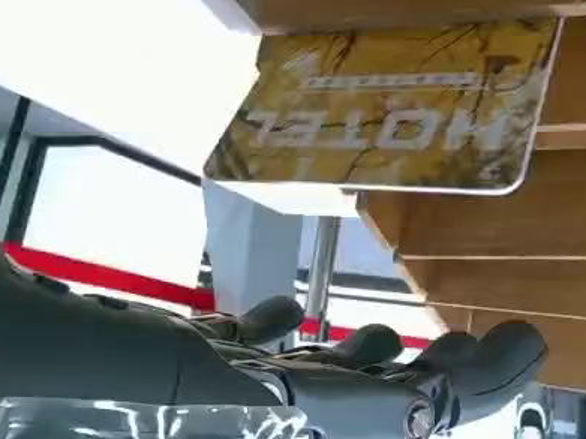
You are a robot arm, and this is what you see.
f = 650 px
How long would a straight line from the surface at <469, 174> to the surface at <534, 9> be?
Roughly 34 millimetres.
Depth-wise, the surface at <585, 378> or the surface at <534, 9>: which comes first?
The surface at <534, 9> is nearer.
What's the range from the camera to the surface at <412, 119>?
103 millimetres from the camera.
Compare the depth of the surface at <249, 3> and the surface at <438, 153>. Which is farther?
The surface at <249, 3>, it's more distant.
Checking: how far is the surface at <438, 153> from the surface at <585, 378>?
approx 144 millimetres
How far does the camera sit from the surface at <469, 174>?
Looks like 91 millimetres.
What's the depth to the surface at <218, 167>?
117 millimetres, roughly.
